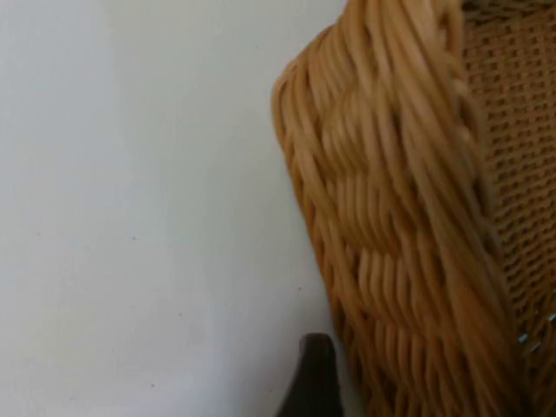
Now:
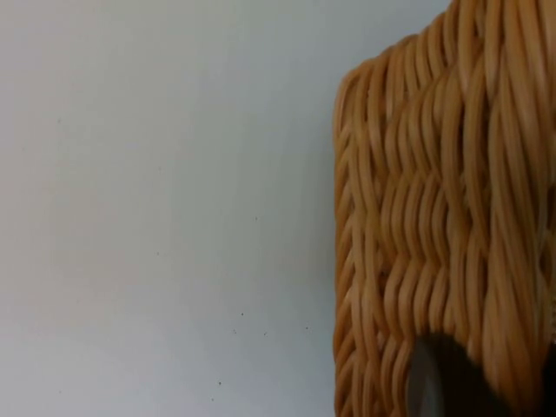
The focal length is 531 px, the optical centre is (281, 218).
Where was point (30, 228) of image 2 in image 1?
out of view
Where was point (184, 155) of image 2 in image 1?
[176, 206]
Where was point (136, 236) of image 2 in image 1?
[108, 362]
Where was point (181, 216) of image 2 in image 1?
[182, 310]
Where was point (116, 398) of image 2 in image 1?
out of view
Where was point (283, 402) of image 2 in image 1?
out of view
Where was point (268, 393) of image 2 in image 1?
out of view
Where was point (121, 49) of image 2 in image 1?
[39, 33]
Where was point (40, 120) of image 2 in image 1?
out of view
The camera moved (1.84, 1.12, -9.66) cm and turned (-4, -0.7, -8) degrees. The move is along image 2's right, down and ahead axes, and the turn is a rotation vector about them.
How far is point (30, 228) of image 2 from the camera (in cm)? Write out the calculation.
In image 1: out of view, so can't triangulate
Depth by eye ≈ 19.8 cm
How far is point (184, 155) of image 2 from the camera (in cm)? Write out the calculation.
In image 1: (176, 206)
Lens distortion: small
Corrected for the turn = (176, 206) rotated by (4, 0.7, 8) degrees = (187, 155)
Parallax in x = 187 - 184 = 3 px, too small to triangulate
Depth by eye ≈ 23.4 cm
